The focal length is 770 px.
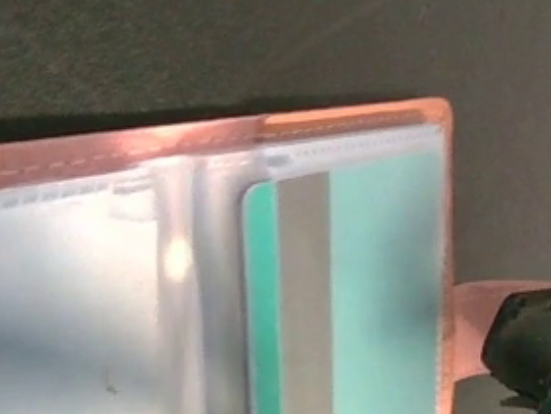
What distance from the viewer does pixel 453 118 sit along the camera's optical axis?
0.162m

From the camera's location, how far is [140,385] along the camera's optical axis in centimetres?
9.2

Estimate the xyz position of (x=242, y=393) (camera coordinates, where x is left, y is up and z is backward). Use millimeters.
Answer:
(5, -26, -104)

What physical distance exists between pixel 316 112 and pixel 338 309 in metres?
0.031

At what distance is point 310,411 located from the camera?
4.52 inches

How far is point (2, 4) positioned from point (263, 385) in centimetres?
5.8

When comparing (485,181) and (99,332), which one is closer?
(99,332)

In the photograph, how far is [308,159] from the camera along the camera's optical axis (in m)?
0.112

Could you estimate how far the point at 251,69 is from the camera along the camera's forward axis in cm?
11.2

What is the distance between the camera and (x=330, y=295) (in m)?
0.117

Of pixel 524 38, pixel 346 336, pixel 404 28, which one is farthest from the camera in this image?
pixel 524 38

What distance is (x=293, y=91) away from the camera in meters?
0.119

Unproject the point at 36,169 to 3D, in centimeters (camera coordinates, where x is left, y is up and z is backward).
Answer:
(2.5, 0.4, -8.2)

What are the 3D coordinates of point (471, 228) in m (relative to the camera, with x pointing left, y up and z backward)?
(-0.044, -0.005, -0.174)

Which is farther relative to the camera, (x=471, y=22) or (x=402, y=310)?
(x=471, y=22)

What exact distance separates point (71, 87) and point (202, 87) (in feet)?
0.069

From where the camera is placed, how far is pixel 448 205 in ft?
0.490

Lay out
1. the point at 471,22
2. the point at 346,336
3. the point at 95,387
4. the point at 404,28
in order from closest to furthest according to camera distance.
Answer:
the point at 95,387
the point at 346,336
the point at 404,28
the point at 471,22

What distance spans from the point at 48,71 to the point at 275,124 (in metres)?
0.038

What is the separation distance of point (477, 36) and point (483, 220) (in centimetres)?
4.1

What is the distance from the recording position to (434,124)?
0.486 feet

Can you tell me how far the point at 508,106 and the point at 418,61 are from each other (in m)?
0.044

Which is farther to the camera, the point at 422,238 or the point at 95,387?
the point at 422,238
